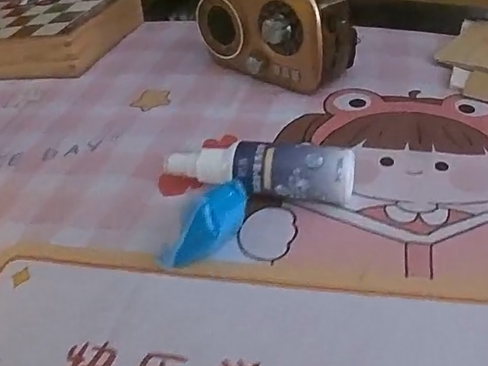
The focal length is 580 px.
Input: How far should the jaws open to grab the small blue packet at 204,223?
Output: approx. 0.03 m
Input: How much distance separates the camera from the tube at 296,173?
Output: approx. 0.33 m
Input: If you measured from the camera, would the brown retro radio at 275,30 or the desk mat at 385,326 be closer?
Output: the desk mat
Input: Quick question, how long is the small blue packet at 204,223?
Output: approx. 0.06 m
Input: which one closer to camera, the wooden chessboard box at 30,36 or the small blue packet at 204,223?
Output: the small blue packet
